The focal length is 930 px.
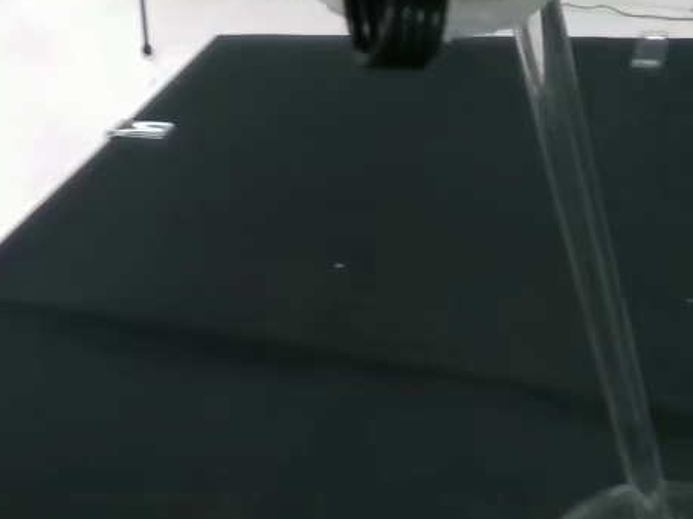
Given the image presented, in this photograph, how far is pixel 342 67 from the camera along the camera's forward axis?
2.286 ft

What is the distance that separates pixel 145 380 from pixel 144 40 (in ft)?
7.682

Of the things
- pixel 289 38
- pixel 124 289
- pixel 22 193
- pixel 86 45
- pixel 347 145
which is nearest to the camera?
pixel 124 289

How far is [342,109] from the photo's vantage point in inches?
25.46

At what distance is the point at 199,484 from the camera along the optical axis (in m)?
0.403

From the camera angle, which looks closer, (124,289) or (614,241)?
(614,241)

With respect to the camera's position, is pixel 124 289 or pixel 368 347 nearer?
pixel 368 347

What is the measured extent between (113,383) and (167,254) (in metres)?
0.105

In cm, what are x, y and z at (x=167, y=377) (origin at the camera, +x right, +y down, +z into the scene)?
(-8.9, 5.9, 45.9)

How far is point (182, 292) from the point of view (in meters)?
0.512

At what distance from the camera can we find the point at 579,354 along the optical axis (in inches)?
16.86

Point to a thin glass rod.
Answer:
(594, 290)

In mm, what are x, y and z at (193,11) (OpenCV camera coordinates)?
(-454, -736, 2778)

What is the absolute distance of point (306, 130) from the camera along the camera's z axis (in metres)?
0.632

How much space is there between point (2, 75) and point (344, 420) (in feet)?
8.246

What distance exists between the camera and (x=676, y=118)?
22.42 inches

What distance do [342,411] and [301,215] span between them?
163 mm

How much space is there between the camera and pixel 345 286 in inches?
19.45
